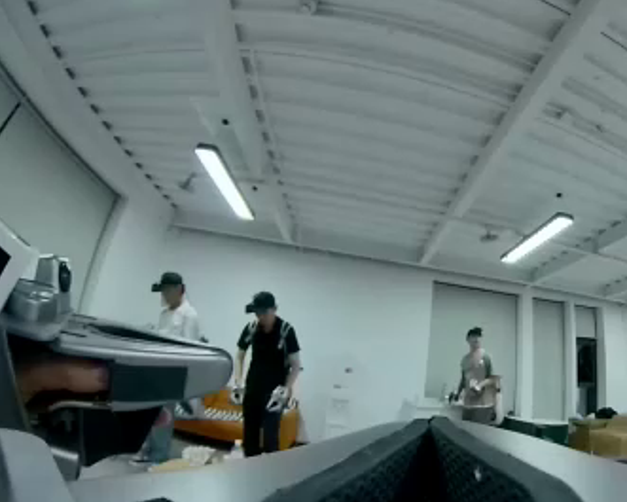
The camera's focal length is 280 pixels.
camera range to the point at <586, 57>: 0.96 m
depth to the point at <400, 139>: 2.15 m
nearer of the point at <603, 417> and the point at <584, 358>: the point at <603, 417>
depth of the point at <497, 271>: 3.58 m
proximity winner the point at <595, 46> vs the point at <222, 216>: the point at <595, 46>
